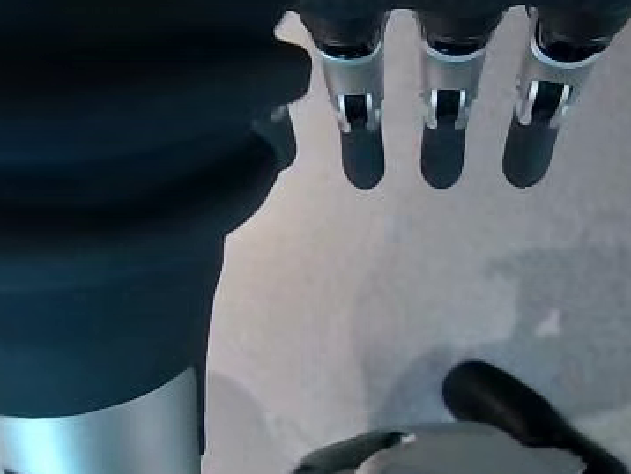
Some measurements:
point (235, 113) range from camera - 2.8in
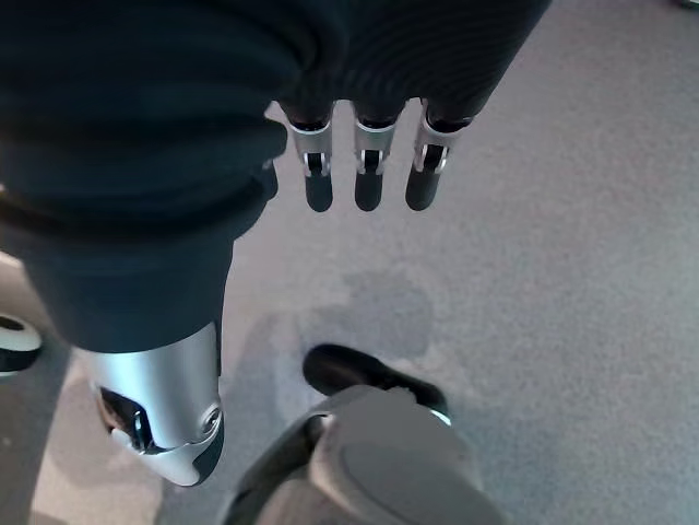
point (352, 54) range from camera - 2.9in
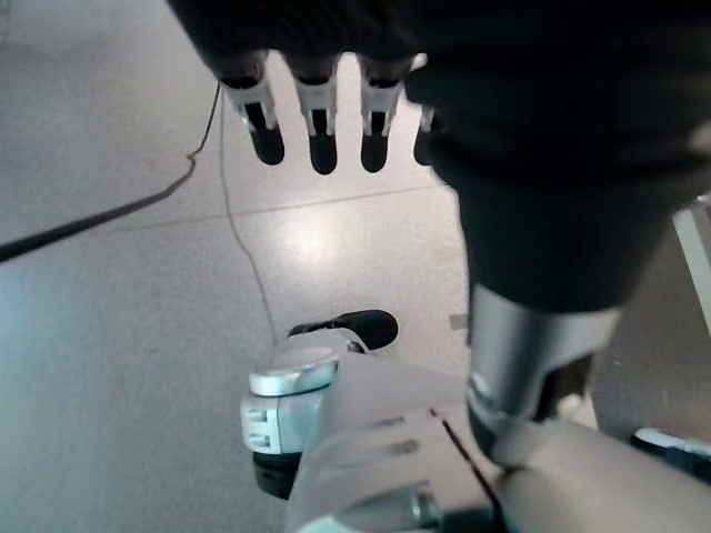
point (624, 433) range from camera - 24.7in
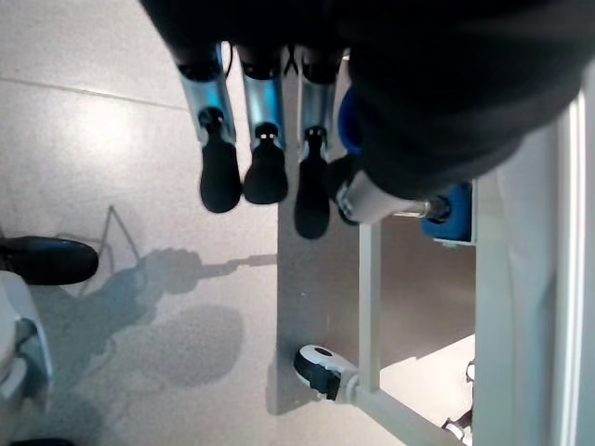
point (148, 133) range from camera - 20.3in
